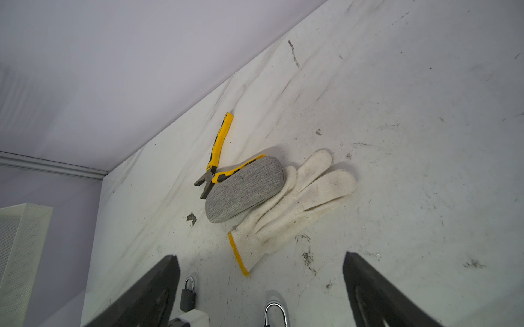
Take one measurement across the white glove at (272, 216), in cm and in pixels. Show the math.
Actual size ≈ 19.5 cm
Edges: (232, 248), (330, 172)
Size in pixels = √((330 - 232)² + (248 - 172)²) = 124 px
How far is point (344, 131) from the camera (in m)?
0.260
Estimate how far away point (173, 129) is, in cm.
51.9
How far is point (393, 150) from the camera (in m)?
0.224
